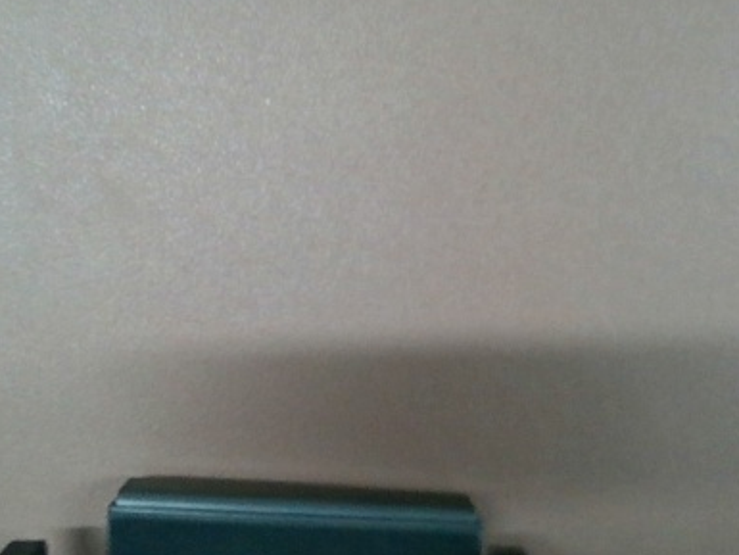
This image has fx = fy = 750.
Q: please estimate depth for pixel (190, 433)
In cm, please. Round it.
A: Approximately 15 centimetres.
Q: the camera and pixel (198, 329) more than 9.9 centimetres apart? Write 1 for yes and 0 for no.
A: 1
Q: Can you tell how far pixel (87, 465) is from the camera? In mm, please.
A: 152 millimetres.
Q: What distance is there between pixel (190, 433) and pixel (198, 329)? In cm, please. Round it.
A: My estimate is 2 centimetres.
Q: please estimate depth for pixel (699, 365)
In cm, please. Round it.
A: The camera is 16 centimetres from pixel (699, 365).
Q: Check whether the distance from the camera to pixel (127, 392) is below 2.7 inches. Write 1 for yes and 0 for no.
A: 0
